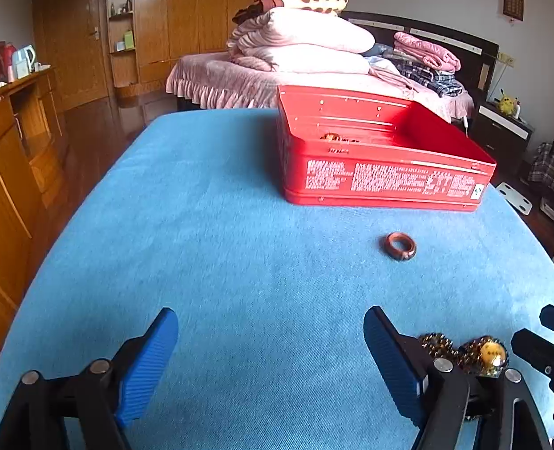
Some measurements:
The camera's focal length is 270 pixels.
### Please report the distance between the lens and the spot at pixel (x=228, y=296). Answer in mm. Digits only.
180

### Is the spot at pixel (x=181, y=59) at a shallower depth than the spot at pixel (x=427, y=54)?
No

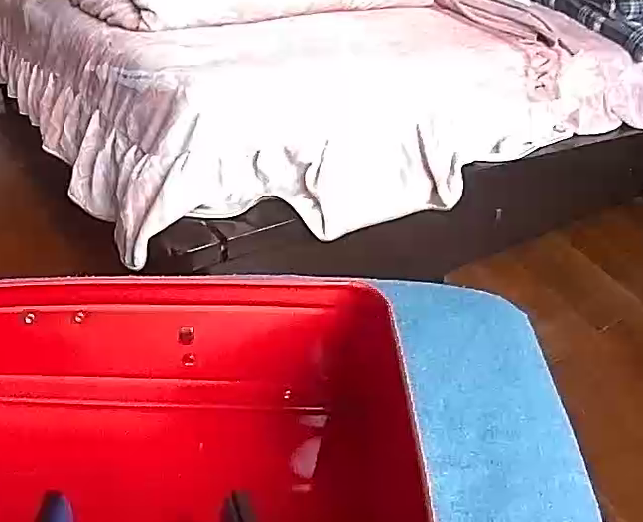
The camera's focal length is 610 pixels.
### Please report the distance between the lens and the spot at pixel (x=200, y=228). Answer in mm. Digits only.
828

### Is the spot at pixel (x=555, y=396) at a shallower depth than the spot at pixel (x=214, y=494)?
No

